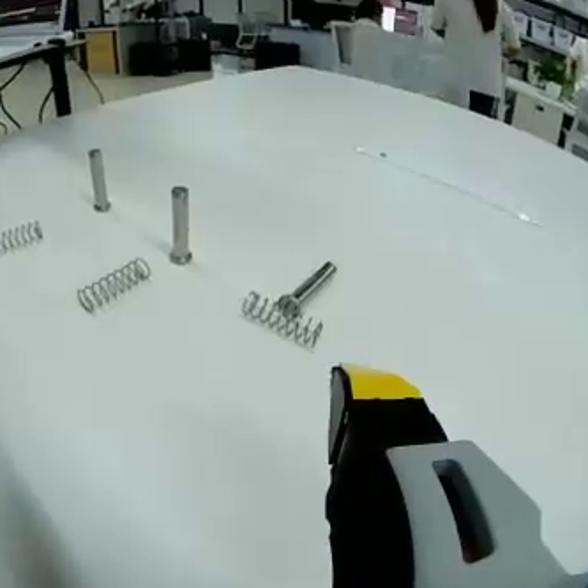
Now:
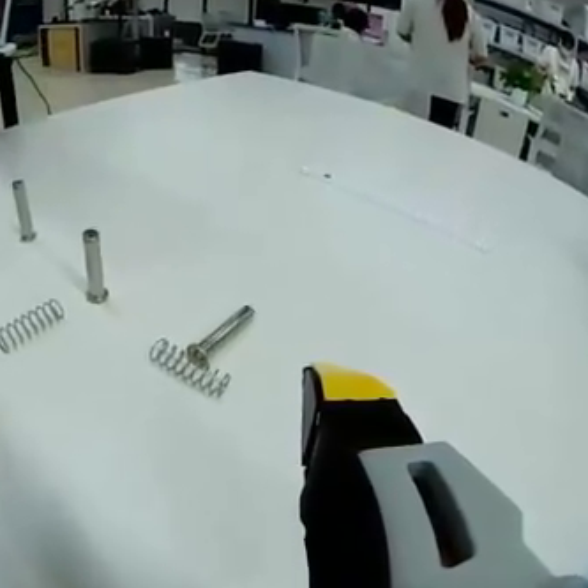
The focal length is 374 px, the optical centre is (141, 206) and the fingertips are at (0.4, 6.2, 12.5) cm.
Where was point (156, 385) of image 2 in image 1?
[247, 337]
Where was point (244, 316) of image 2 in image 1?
[328, 270]
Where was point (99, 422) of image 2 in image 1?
[195, 375]
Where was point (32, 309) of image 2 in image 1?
[117, 269]
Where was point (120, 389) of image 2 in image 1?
[214, 342]
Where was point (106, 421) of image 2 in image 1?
[203, 373]
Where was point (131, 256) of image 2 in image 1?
[211, 221]
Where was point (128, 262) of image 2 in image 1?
[208, 226]
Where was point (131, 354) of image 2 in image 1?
[219, 309]
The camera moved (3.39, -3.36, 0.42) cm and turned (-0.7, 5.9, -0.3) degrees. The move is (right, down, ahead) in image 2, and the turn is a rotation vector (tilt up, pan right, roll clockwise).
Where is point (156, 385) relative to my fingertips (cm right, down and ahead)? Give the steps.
In image 1: (247, 337)
Lens distortion: too large to triangulate
Depth by eye ~ 21.1 cm
Right of the camera ~ 0.9 cm
Down from the camera ~ 11.0 cm
Offset = (right, down, depth) - fingertips = (0.9, 11.0, 21.1) - (0.4, 6.2, 12.5) = (0.5, 4.8, 8.6) cm
Would the fingertips close on that exact spot? no
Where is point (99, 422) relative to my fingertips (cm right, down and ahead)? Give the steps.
In image 1: (195, 375)
Lens distortion: too large to triangulate
Depth by eye ~ 18.8 cm
Right of the camera ~ -2.4 cm
Down from the camera ~ 12.4 cm
Offset = (right, down, depth) - fingertips = (-2.4, 12.4, 18.8) - (0.4, 6.2, 12.5) = (-2.8, 6.2, 6.3) cm
Would the fingertips close on that exact spot? no
